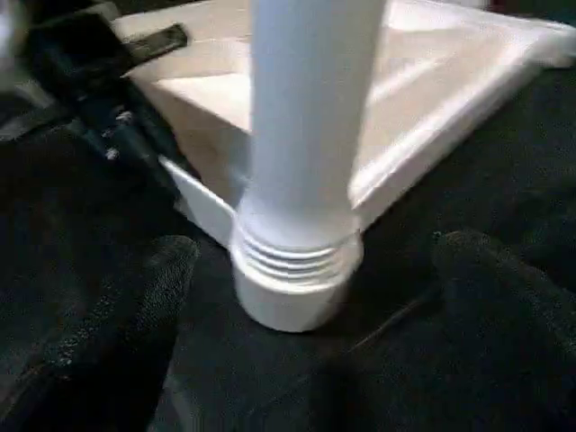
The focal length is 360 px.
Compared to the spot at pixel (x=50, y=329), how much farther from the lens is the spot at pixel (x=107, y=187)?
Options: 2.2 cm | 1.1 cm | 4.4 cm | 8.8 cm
8.8 cm
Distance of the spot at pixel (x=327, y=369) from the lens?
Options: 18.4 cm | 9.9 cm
18.4 cm
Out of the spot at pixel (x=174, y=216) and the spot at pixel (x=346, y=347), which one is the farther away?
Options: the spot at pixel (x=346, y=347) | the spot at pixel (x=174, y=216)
the spot at pixel (x=174, y=216)
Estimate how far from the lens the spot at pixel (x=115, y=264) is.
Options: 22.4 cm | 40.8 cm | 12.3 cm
22.4 cm
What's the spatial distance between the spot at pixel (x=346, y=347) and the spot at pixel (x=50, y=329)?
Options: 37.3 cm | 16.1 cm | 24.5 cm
16.1 cm
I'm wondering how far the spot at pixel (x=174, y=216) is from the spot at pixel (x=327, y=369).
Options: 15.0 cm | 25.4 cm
15.0 cm
